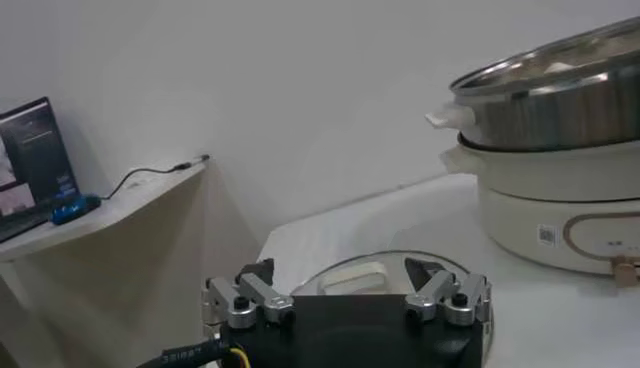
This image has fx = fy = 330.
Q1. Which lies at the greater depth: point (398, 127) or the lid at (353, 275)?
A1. Point (398, 127).

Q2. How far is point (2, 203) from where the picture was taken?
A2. 77.2 cm.

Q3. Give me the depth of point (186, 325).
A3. 92.4 cm.

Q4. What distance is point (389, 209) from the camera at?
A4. 67.2 cm.

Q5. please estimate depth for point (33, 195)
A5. 75.9 cm.

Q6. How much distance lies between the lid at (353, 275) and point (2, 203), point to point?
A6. 88.7 cm.

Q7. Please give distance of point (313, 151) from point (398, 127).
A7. 19.6 cm.

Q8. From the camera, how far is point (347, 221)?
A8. 68.7 cm.

